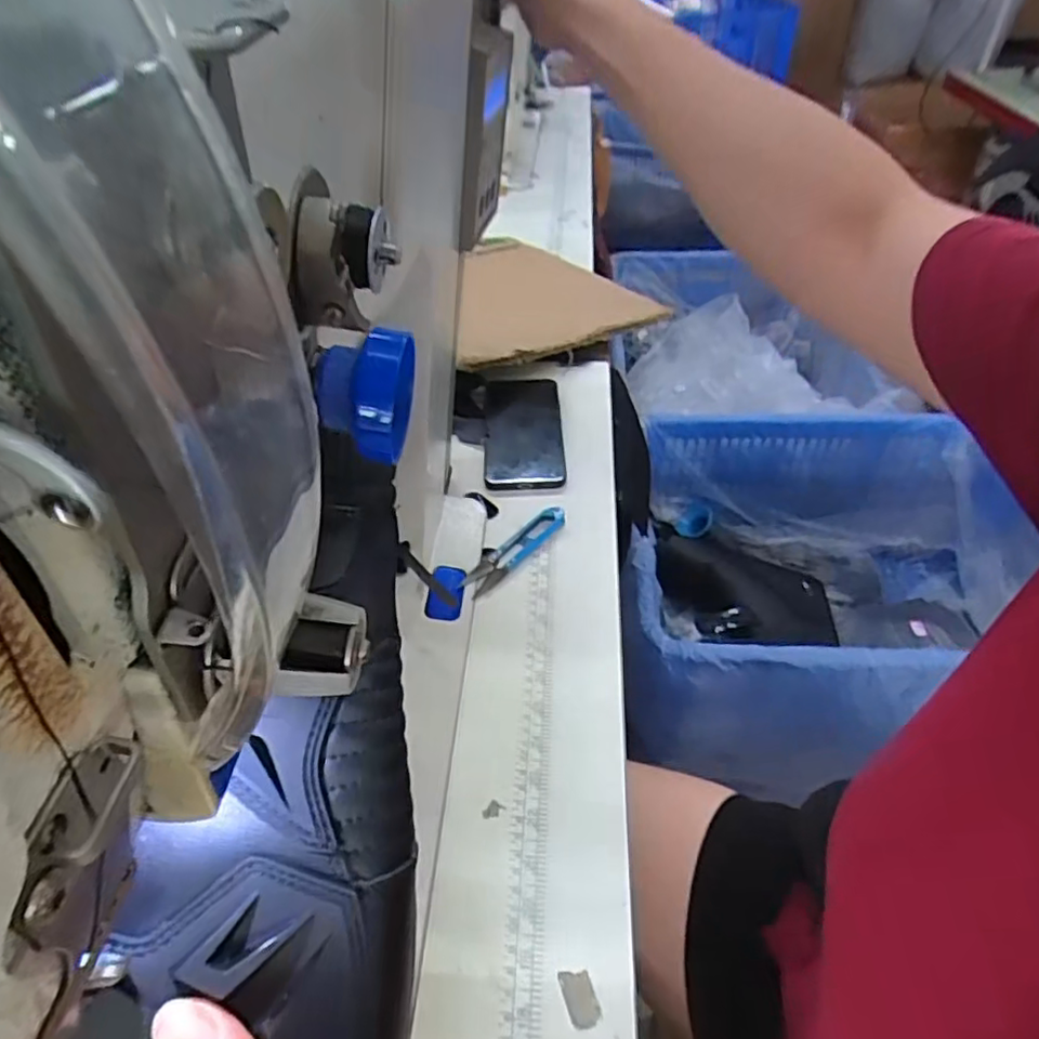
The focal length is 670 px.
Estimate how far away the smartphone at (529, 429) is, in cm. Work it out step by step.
Edges: (525, 380), (525, 490)
True size parallel to the image plane ≈ 11.2 cm
Size in the image = 490 − 380 = 110 px
Distance = focal length × true size / size in the image = 670 × 11.2 / 110 = 68.2 cm
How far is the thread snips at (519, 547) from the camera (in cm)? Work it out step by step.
Edges: (464, 589), (562, 508)
True size parallel to the image plane ≈ 10.8 cm
Size in the image = √((562 − 464)² + (589 − 508)²) = 127 px
Distance = focal length × true size / size in the image = 670 × 10.8 / 127 = 57.0 cm
